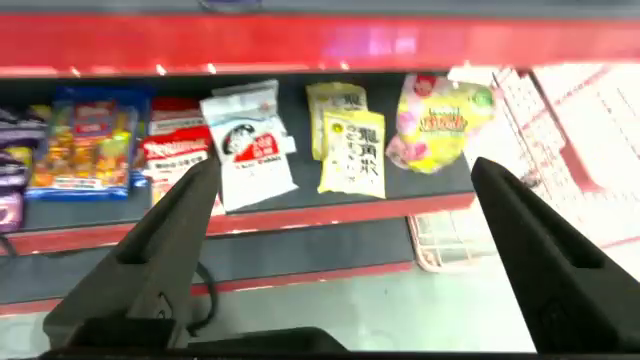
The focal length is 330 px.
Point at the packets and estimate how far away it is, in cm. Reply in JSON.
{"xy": [245, 140], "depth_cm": 61.9}
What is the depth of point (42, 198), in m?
0.566
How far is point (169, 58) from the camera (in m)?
0.246
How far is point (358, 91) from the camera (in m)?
0.737
